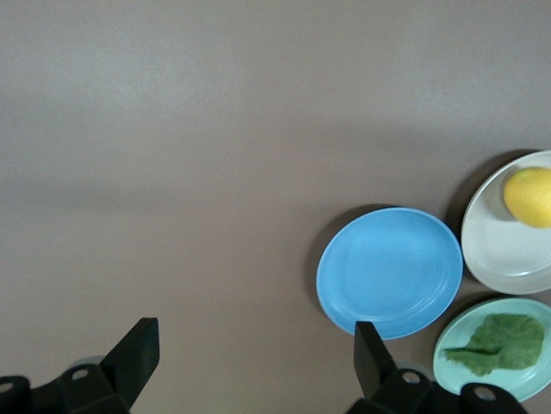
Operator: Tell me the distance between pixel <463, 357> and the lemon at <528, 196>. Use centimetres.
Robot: 26.9
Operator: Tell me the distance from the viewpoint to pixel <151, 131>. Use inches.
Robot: 16.2
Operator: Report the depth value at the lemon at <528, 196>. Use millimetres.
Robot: 386
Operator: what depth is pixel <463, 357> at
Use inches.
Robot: 19.9
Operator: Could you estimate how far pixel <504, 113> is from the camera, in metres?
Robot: 0.412
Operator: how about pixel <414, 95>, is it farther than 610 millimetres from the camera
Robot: No.
